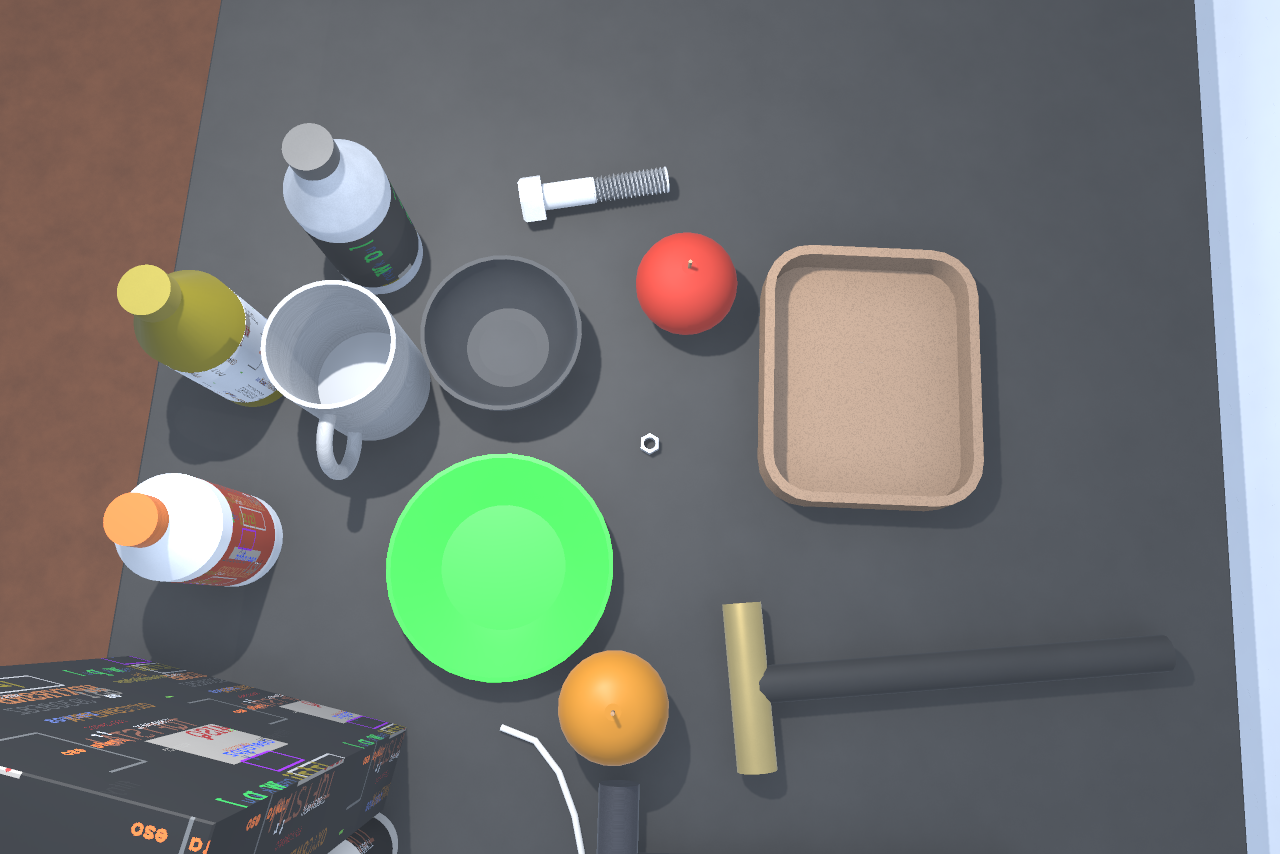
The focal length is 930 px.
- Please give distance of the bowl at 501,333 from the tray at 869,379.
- 10.8 inches
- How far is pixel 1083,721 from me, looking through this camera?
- 25.3 inches
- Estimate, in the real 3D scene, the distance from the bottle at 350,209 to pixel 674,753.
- 16.3 inches
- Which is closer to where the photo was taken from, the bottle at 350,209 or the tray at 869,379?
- The bottle
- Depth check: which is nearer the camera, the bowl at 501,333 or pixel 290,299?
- Pixel 290,299
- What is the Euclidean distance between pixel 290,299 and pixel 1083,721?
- 23.6 inches
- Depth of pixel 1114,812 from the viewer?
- 24.8 inches
